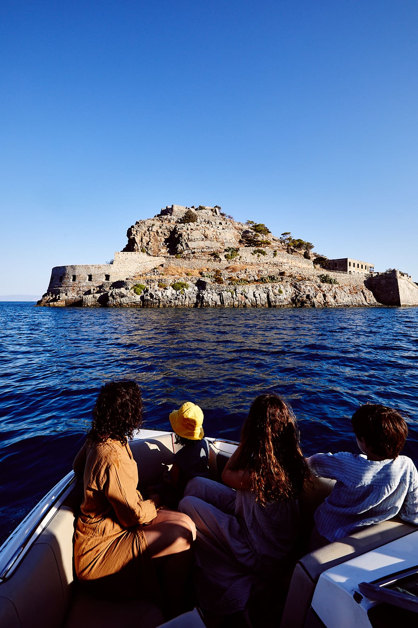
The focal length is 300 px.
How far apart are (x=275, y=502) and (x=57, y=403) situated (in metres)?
6.46

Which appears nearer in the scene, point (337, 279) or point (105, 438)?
point (105, 438)

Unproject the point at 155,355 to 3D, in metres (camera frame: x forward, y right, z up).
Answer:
(11.86, -2.12, -1.64)

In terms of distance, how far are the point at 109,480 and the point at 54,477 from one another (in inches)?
120

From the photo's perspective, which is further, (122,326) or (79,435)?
(122,326)

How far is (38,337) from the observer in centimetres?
1683

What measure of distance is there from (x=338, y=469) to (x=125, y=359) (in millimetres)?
9994

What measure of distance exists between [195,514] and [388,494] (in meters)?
1.39

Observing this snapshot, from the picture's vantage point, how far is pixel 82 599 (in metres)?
2.07

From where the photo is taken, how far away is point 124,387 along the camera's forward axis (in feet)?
7.66

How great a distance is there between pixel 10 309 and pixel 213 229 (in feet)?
146

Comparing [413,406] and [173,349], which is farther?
[173,349]

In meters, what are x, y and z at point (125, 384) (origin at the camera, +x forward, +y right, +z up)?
(2.37, -0.67, -0.56)

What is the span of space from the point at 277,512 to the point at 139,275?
159 ft

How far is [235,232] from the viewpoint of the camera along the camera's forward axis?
7038 centimetres

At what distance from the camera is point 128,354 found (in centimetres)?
1196

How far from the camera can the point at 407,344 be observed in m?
14.8

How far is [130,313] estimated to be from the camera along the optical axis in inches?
1148

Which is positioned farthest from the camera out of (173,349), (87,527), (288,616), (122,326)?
(122,326)

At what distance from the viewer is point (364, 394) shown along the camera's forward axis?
296 inches

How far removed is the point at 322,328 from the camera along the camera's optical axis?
20.2 meters

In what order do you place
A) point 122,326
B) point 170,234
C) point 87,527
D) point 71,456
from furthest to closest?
1. point 170,234
2. point 122,326
3. point 71,456
4. point 87,527

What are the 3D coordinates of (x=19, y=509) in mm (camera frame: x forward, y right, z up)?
(3637, -2310, -2379)
